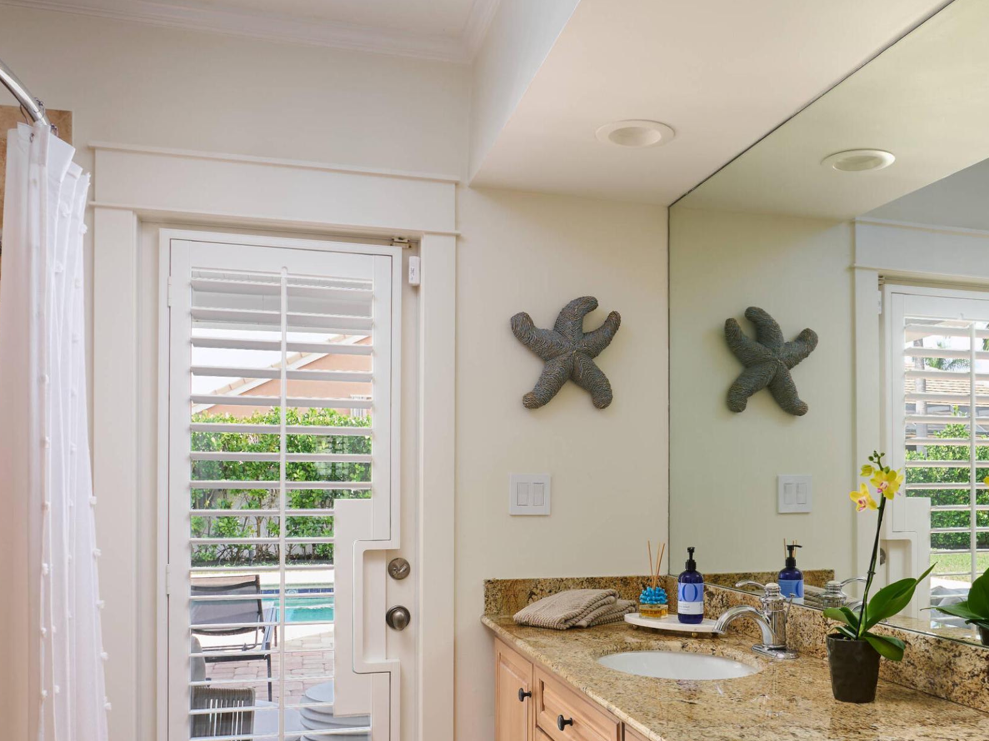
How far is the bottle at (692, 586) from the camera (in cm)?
235.0
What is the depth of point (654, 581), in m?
2.48
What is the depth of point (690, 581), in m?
2.32
